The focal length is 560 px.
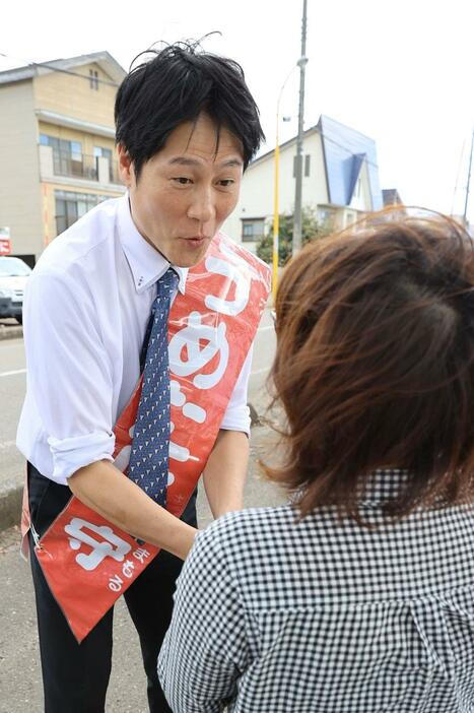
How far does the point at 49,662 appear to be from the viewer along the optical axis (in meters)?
1.33

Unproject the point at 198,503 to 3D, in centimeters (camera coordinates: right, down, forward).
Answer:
(-23, 88, 337)

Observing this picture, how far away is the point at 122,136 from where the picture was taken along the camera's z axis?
1.20m

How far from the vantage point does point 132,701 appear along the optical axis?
1899mm

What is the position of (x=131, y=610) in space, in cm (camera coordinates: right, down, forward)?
(-30, 71, 157)

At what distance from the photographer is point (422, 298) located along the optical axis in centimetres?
73

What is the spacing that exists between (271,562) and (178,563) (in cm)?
83

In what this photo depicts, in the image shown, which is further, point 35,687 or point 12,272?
point 12,272

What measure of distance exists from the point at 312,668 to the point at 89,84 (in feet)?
74.7

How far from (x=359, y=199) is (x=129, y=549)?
34.5m

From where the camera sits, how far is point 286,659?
0.76 m

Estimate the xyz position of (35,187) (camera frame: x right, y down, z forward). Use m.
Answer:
(-7.08, -5.92, 19.61)

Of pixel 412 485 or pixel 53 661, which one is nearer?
pixel 412 485

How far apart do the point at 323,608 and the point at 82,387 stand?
63cm

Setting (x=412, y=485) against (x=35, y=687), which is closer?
(x=412, y=485)

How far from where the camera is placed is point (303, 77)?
13609 millimetres

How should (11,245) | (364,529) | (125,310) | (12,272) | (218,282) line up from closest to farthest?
(364,529) < (125,310) < (218,282) < (12,272) < (11,245)

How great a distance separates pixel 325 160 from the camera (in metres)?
28.8

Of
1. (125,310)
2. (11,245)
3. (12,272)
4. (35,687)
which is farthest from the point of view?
(11,245)

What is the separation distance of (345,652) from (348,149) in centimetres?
3410

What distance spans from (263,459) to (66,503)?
1.93 ft

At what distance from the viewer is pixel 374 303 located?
0.73 meters

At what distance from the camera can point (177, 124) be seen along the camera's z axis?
1120 mm
